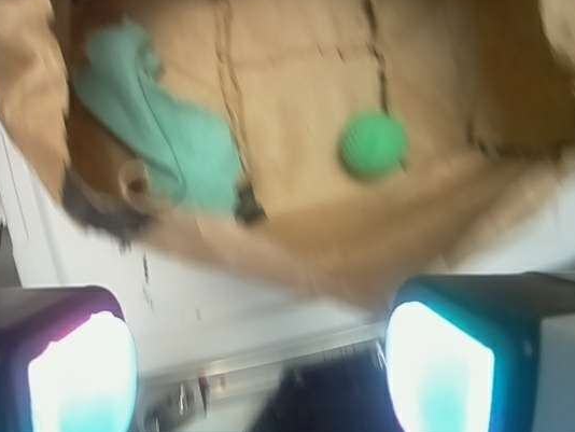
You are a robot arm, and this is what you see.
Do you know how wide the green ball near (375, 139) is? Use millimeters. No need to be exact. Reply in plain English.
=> About 43 mm.
